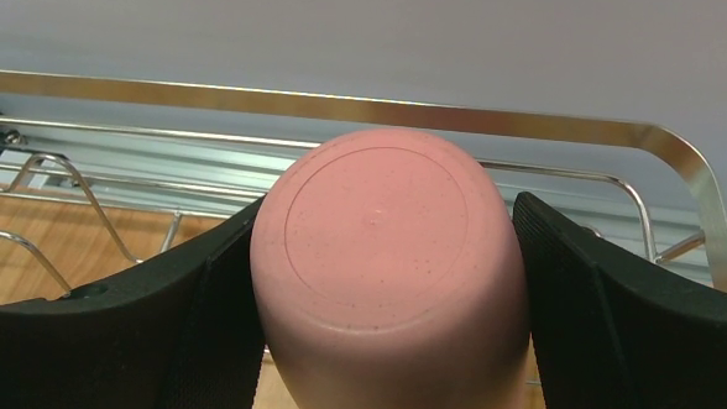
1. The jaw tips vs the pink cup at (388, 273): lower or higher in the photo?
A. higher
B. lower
A.
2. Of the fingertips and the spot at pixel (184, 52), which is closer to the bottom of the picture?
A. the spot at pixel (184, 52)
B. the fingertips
B.
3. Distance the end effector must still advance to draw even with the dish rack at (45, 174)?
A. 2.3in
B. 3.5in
B.
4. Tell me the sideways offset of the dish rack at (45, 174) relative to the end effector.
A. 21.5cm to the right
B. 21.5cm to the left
B.
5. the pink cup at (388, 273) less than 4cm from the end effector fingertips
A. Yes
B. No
B.
